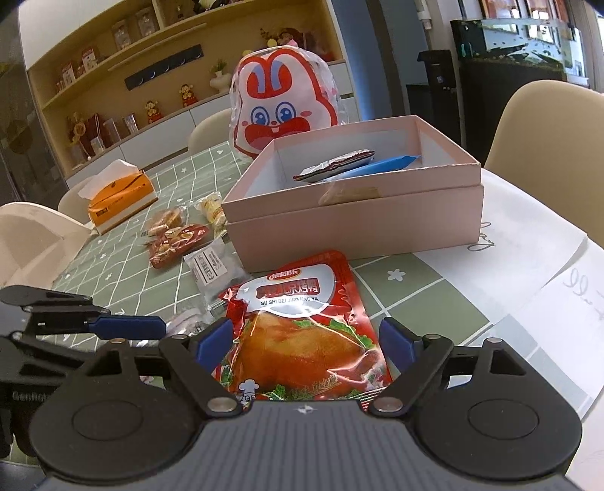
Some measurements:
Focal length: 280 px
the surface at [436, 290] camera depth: 0.17 m.
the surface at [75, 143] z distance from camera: 1.15 m.
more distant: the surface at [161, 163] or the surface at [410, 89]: The surface at [410, 89].
